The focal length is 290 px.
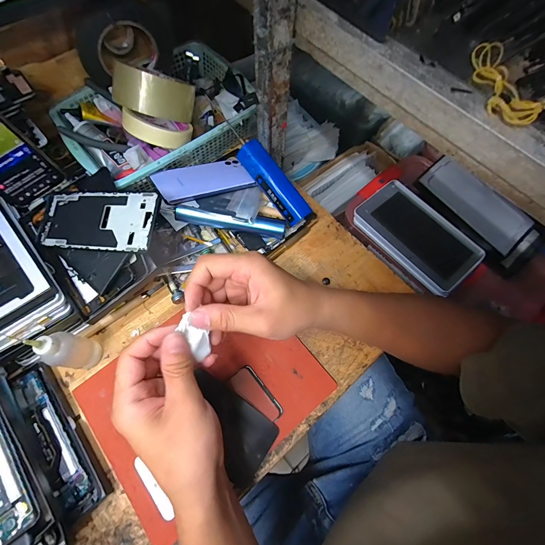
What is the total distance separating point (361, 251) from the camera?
42.7 centimetres

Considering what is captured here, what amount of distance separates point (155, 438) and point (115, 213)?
0.25m

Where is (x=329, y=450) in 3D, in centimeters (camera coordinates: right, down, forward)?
(9.4, 29.3, 47.7)

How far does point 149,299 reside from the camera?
1.307ft

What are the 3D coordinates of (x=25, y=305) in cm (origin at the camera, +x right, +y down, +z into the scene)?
(-26.8, 3.6, 31.5)

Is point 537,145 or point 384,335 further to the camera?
point 384,335

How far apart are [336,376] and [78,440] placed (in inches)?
12.10

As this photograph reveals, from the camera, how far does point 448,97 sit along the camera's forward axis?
0.23 meters

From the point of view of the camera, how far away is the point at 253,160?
403 mm

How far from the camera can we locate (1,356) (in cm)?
33.9

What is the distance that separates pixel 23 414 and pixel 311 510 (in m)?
0.40

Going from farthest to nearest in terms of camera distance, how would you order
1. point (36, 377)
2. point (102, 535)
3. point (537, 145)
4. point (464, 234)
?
point (464, 234) → point (36, 377) → point (102, 535) → point (537, 145)

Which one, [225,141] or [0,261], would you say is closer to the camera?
[0,261]

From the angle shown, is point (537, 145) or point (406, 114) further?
point (406, 114)

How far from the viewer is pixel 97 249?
33.7 centimetres

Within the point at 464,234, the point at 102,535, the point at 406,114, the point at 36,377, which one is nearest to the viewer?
the point at 406,114

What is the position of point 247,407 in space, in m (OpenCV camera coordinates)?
(-0.029, 0.160, 0.343)

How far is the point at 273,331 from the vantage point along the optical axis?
0.817 ft

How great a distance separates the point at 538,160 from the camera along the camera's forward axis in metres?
0.20

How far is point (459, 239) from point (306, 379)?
313 millimetres

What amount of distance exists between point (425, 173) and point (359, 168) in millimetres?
165

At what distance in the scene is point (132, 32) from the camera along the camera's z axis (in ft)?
1.34

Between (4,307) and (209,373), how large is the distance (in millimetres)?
230
